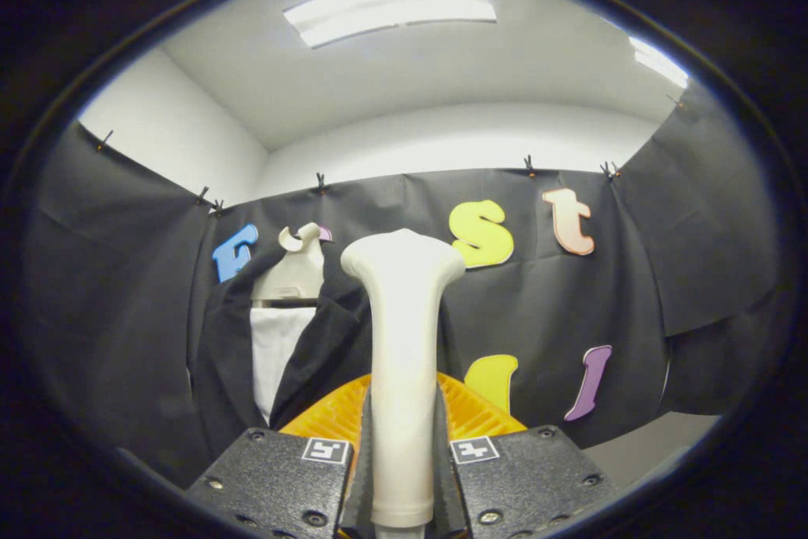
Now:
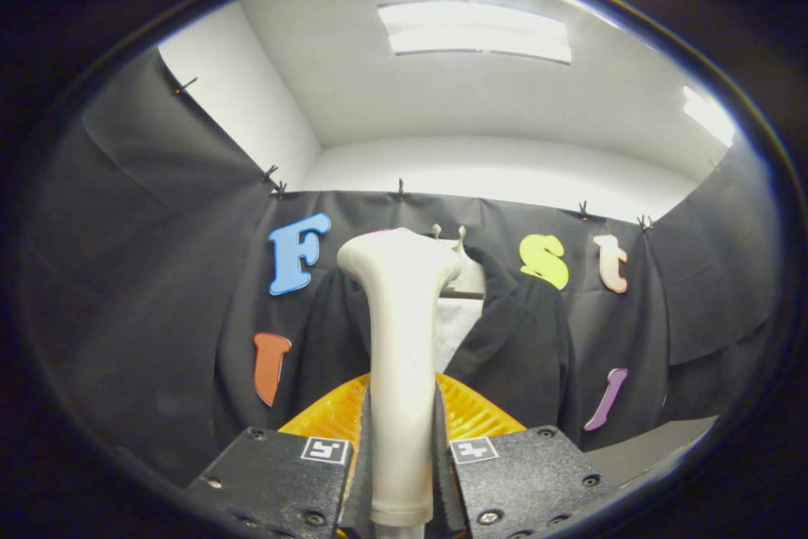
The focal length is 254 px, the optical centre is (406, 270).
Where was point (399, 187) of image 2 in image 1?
[319, 181]
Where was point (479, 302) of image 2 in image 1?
[308, 309]
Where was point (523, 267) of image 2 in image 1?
[455, 242]
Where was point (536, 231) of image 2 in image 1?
[470, 198]
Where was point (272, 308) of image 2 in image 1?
[225, 322]
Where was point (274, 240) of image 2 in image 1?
[216, 258]
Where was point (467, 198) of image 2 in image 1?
[389, 177]
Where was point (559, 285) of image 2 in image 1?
[503, 256]
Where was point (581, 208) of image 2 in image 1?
[526, 163]
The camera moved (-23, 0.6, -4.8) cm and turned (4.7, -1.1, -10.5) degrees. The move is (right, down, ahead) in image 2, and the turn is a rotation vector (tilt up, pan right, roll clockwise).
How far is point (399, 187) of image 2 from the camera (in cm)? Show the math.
Match in image 1: (319, 181)
Lens distortion: too large to triangulate
Depth ≈ 102.0 cm
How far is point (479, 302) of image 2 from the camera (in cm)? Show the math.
Match in image 1: (308, 309)
Lens distortion: too large to triangulate
Depth ≈ 34.1 cm
